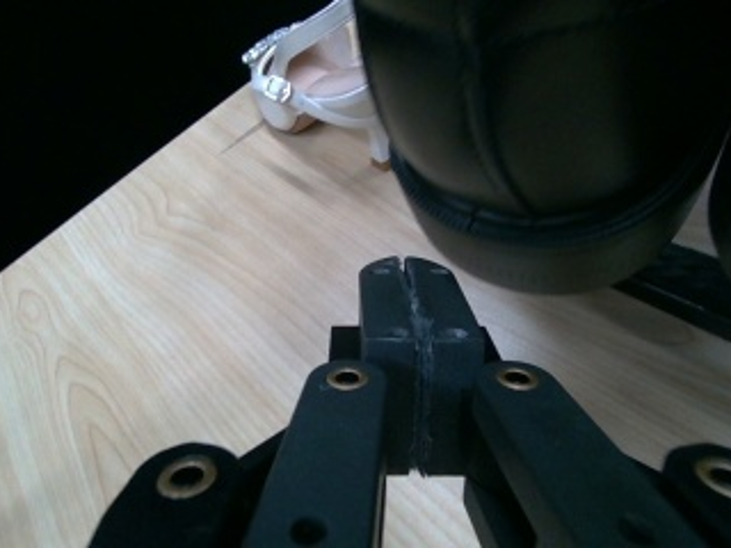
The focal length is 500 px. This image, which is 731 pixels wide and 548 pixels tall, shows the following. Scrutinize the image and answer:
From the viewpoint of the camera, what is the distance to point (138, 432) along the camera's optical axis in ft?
0.865

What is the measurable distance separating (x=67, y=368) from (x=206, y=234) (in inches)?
4.84

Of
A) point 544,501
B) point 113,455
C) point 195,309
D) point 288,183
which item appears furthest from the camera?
point 288,183

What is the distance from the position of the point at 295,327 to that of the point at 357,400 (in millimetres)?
209

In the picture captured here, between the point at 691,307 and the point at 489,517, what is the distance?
17.9cm

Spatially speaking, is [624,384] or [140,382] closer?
[624,384]

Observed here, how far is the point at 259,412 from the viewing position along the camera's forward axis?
0.249 m

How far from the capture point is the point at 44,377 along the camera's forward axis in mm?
312

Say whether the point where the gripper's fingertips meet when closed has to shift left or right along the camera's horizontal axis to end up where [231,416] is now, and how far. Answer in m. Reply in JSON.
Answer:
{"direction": "left", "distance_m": 0.076}

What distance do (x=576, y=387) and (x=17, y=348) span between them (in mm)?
354

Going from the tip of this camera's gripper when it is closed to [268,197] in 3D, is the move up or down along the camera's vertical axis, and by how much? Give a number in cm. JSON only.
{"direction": "up", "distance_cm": 6.1}

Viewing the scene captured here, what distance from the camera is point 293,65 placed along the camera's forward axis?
0.311 meters

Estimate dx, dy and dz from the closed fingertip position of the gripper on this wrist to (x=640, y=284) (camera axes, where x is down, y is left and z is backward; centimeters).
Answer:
(-0.2, -11.2, -10.5)

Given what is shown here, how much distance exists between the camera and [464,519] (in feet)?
0.627

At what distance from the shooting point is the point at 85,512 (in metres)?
0.245

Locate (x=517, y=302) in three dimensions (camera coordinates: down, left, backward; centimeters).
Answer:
(1.4, -7.4, -24.2)

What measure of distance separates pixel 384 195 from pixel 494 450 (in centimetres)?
26.0

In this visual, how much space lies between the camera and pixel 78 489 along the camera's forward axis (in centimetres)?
25.4

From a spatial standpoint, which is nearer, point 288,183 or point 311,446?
point 311,446

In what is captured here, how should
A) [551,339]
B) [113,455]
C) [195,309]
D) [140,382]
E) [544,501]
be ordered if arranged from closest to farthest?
[544,501], [551,339], [113,455], [140,382], [195,309]

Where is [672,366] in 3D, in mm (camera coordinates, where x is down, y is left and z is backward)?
(38, -125, -202)

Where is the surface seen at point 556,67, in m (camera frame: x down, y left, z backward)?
(-0.039, -0.036, -0.094)

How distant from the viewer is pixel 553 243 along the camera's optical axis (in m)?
0.127

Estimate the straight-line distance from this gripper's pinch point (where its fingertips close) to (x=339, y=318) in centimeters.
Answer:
15.9

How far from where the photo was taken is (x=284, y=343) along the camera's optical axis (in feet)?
0.886

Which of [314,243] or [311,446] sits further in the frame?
[314,243]

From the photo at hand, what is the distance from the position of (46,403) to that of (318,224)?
198 mm
